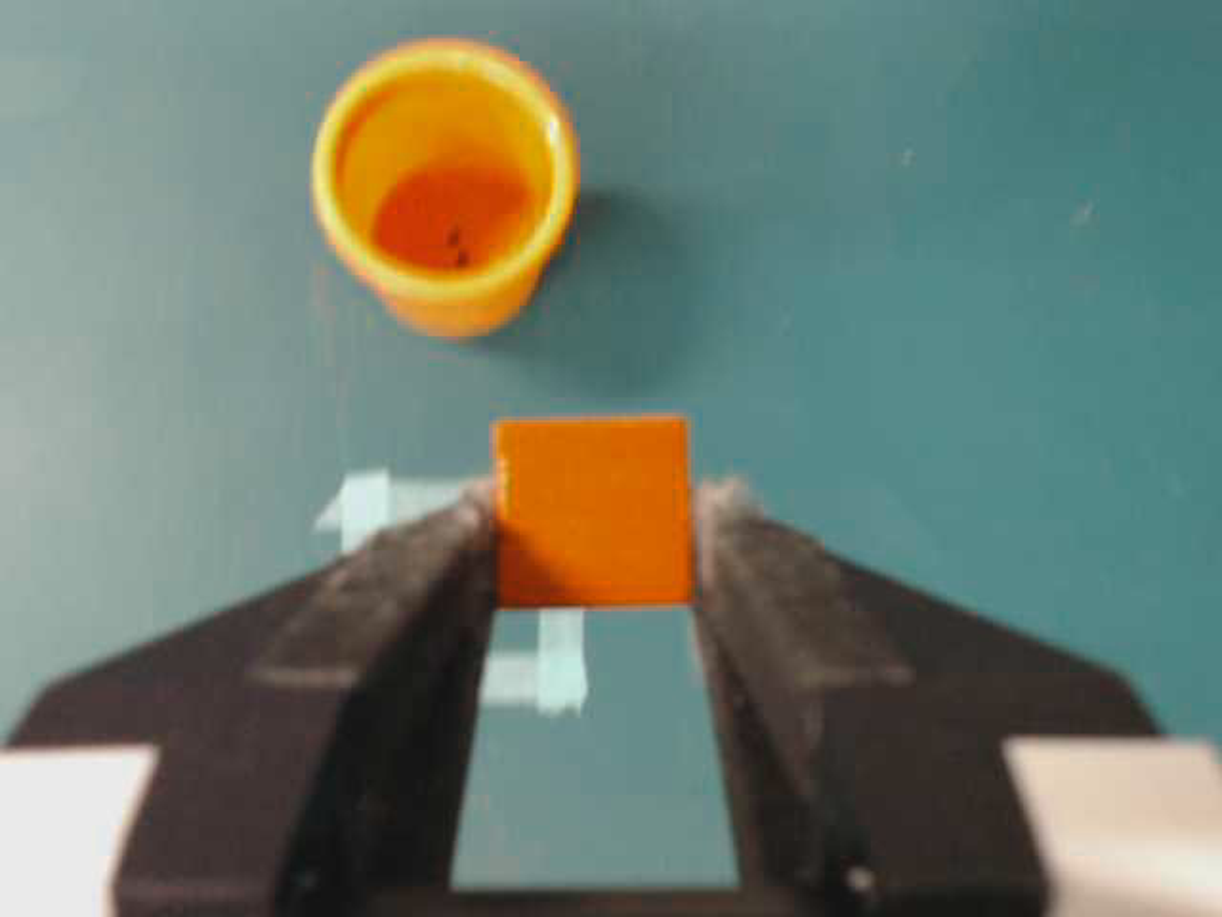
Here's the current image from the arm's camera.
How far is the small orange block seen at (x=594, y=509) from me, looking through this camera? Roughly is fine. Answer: Looks like 6 in.
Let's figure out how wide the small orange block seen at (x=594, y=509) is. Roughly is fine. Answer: About 1 in.
